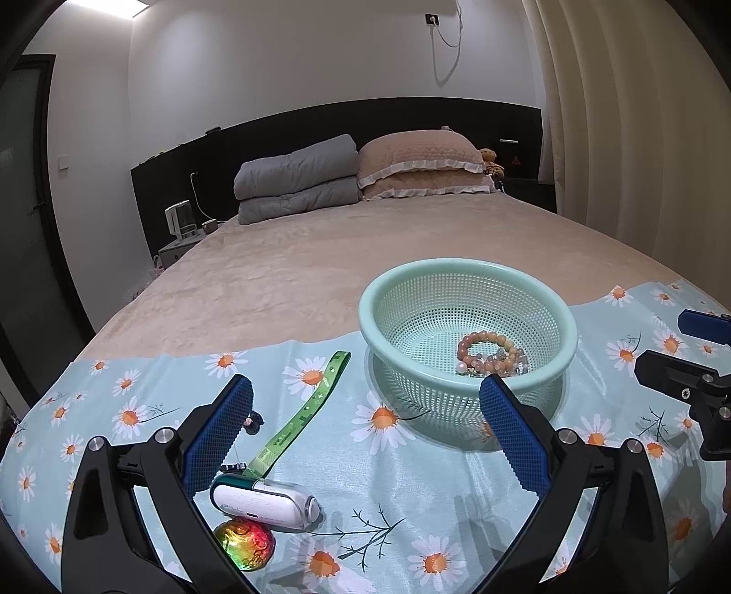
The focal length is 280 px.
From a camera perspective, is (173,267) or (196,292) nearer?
(196,292)

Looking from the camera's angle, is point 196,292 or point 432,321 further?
point 196,292

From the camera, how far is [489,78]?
134.6 centimetres

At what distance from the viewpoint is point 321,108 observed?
1399 millimetres

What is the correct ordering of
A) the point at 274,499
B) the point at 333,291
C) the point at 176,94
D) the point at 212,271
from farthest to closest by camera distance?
1. the point at 176,94
2. the point at 212,271
3. the point at 333,291
4. the point at 274,499

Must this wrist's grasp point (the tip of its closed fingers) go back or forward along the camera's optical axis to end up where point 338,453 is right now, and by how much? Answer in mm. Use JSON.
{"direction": "forward", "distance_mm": 76}

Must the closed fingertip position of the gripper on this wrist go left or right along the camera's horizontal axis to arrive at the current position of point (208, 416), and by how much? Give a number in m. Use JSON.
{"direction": "left", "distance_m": 0.049}

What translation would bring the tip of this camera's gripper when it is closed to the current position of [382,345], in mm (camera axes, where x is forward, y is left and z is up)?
(75, -13, 0)

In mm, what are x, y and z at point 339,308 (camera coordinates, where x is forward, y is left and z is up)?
(402, 37, -16)

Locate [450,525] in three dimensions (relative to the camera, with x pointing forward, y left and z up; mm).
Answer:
(137, -58, -153)

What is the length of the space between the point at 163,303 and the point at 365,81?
65.55 inches

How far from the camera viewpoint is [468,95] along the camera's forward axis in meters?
1.413

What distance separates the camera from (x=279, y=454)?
20.3cm

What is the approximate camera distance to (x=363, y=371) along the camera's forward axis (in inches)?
10.80

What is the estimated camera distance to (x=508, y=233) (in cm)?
64.7

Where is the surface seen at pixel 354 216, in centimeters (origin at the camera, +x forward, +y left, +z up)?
(99.1, 3.8, 29.3)

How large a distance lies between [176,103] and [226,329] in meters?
2.016

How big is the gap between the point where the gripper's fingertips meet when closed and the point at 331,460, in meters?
0.123

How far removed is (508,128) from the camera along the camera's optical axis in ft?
4.780

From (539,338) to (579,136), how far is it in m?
1.513

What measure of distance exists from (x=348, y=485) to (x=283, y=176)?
4.288ft

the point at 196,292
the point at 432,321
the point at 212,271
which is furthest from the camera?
the point at 212,271

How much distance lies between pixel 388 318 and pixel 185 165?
1943mm

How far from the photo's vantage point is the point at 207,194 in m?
1.577

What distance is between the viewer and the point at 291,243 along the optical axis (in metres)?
0.760

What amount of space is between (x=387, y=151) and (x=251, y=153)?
86.9 centimetres
